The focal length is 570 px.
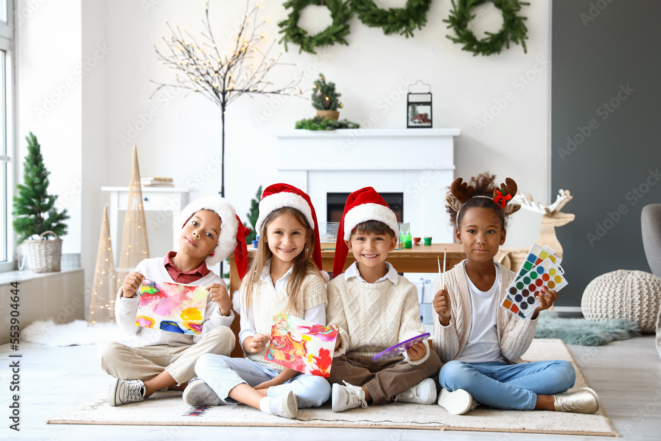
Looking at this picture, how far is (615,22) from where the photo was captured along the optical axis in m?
4.16

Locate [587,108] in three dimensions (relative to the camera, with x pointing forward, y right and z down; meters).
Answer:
(4.21, 1.90, -0.83)

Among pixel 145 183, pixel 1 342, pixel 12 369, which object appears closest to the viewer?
pixel 12 369

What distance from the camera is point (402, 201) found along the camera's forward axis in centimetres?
429

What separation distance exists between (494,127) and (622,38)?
110cm

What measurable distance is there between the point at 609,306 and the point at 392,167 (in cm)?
171

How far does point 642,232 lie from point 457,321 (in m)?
2.05

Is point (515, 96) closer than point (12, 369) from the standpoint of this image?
No

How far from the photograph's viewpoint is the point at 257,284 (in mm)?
2102

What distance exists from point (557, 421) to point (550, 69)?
319 cm

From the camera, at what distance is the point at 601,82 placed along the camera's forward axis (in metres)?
4.20

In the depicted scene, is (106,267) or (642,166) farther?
(642,166)

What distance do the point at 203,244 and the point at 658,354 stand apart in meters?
2.32

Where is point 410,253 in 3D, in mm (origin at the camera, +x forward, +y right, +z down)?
(2660, 376, 155)

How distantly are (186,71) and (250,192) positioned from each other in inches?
40.0

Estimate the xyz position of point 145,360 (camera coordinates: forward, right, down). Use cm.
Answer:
(205, -67, 51)

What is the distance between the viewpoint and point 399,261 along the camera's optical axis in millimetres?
2701

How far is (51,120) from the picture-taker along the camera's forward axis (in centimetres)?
389

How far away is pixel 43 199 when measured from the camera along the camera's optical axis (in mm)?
3504

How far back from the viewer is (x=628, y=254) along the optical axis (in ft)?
13.7

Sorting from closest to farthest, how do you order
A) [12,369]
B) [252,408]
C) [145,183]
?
[252,408] < [12,369] < [145,183]

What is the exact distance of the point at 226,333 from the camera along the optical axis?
2.06 m

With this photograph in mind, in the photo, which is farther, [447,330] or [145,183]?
[145,183]
